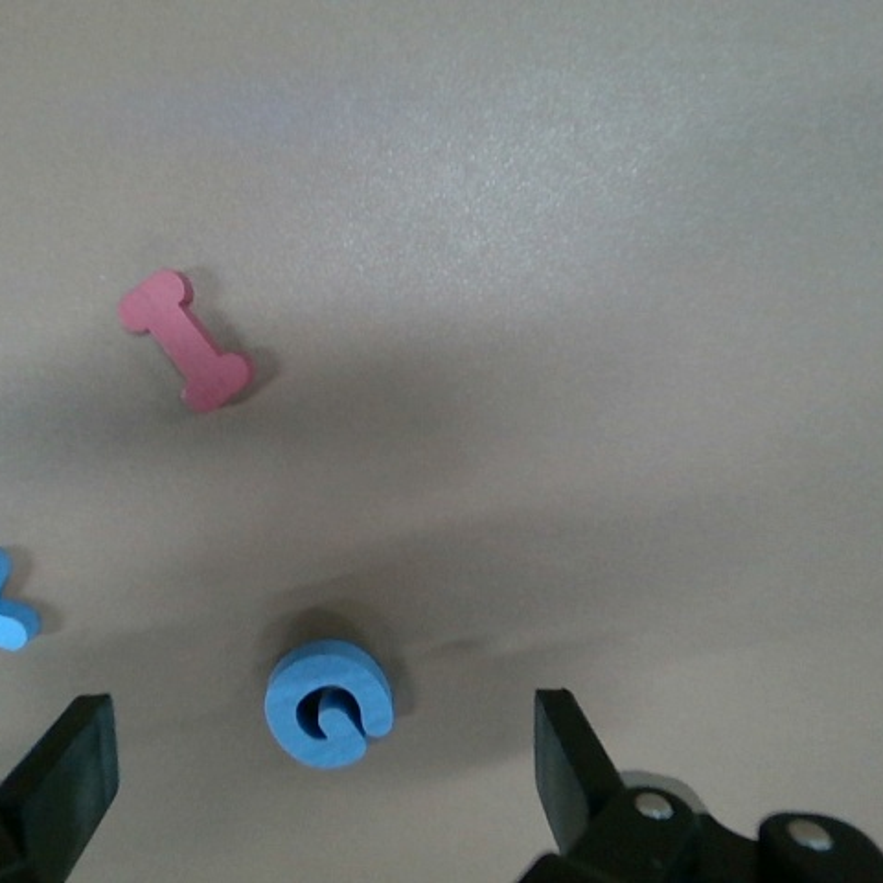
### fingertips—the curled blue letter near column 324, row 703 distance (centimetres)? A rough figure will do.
1 cm

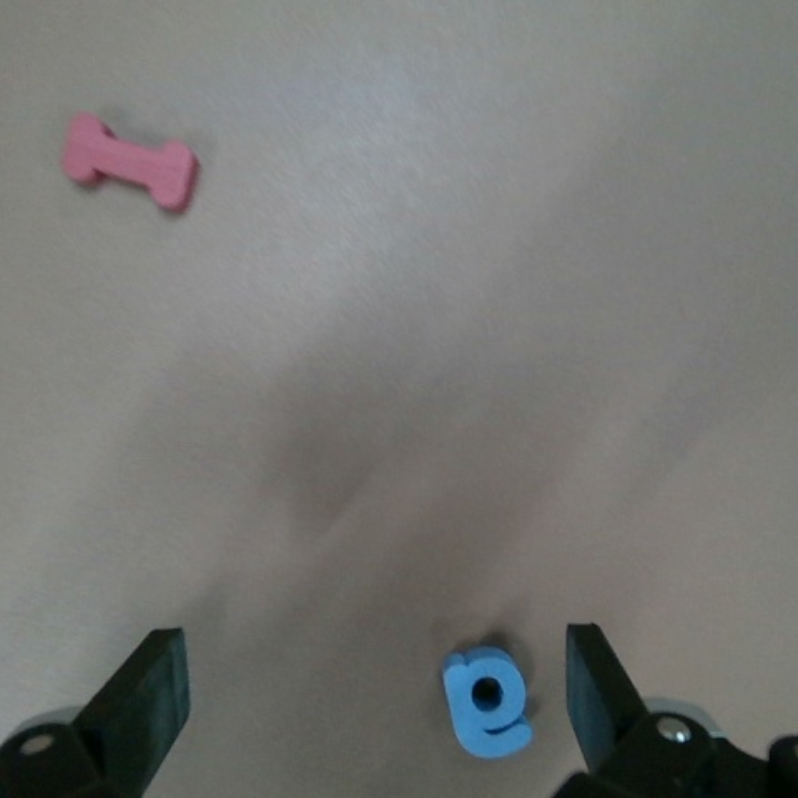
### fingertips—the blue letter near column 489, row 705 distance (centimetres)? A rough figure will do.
5 cm

